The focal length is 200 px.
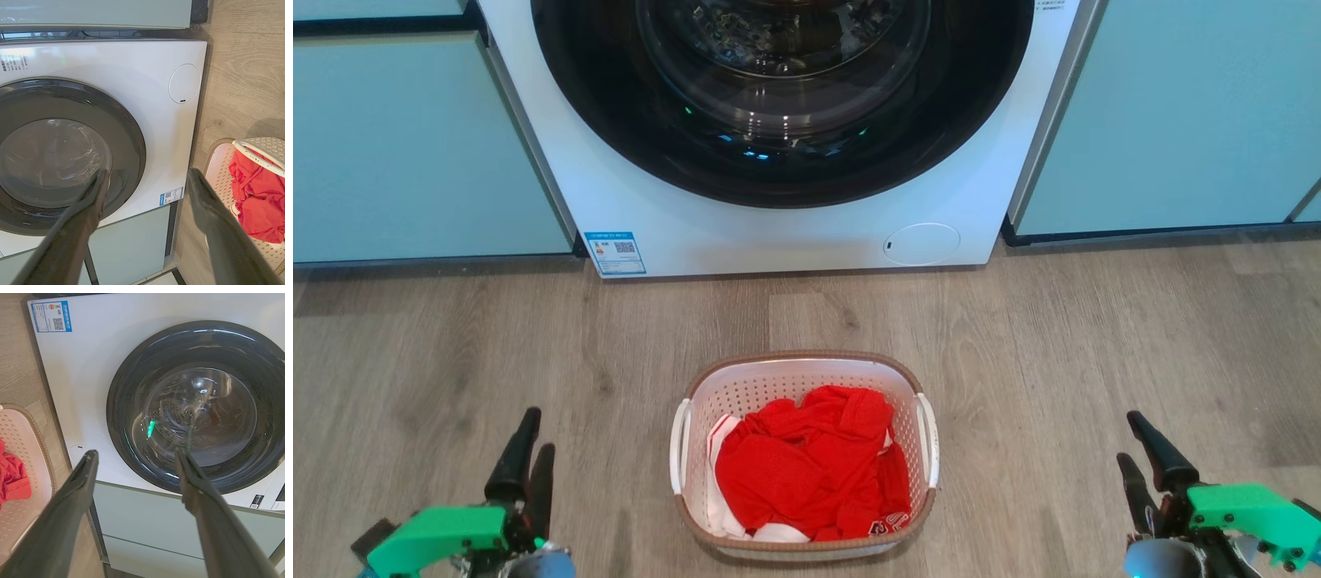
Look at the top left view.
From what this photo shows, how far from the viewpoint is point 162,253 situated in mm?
1027

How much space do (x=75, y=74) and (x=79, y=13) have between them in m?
0.130

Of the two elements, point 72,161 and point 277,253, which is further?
point 72,161

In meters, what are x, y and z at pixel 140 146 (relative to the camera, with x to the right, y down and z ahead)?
(-0.006, 0.013, 0.585)

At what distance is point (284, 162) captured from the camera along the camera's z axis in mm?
322

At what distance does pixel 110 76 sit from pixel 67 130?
0.612 ft

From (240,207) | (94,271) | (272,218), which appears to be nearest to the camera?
(272,218)

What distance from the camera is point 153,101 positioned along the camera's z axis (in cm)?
57.0

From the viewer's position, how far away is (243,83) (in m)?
0.502

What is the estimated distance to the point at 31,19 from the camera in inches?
15.71

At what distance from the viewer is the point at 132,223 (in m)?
0.810

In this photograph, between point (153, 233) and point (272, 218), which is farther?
point (153, 233)

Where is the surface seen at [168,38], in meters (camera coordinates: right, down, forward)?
(0.072, -0.288, 0.536)

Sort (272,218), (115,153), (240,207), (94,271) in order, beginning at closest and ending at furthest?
(272,218), (240,207), (115,153), (94,271)

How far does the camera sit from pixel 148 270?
1054 mm

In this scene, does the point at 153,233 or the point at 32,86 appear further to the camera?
the point at 153,233

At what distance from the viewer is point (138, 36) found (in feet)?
1.639

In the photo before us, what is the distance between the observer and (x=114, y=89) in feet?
1.681

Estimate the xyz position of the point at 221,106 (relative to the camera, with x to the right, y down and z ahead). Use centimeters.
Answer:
(23.9, -10.9, 58.9)

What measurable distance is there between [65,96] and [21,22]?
169 mm

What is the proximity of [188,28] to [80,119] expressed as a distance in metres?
0.396

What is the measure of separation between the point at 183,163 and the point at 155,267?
68.9 centimetres

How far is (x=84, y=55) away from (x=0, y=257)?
0.694m
